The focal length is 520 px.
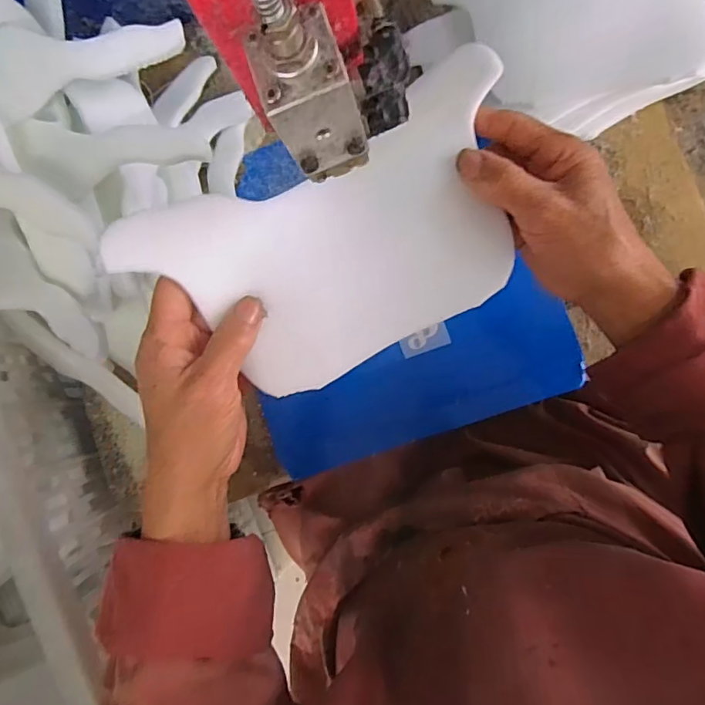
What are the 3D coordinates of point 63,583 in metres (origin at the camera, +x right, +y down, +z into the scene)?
(-0.227, 0.182, 0.410)

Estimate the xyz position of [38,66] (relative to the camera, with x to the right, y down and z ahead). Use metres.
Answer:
(-0.240, -0.218, 0.398)

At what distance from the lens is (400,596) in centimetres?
44.2

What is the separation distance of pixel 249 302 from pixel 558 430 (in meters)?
0.384

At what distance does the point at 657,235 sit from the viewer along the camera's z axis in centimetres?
48.1

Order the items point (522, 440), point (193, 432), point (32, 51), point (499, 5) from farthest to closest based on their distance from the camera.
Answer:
point (522, 440) → point (499, 5) → point (32, 51) → point (193, 432)

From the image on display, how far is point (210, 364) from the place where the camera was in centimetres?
29.1

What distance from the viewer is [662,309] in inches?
11.68

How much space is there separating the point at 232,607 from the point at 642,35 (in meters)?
0.538

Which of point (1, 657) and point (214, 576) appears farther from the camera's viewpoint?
point (1, 657)

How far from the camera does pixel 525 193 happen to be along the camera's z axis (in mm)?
298

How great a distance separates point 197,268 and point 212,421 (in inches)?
3.64

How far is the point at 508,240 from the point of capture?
0.318m

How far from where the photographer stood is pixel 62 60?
40.9 centimetres

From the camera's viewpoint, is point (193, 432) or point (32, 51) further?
point (32, 51)

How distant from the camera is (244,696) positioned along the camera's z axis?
318mm

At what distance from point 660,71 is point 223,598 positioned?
1.713 ft

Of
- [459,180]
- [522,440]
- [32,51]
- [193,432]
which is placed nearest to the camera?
[193,432]

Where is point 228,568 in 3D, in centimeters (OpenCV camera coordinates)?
(-7.3, 12.7, 30.9)

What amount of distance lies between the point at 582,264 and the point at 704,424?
120mm

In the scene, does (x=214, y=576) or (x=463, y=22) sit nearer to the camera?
(x=214, y=576)

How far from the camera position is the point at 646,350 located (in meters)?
0.308
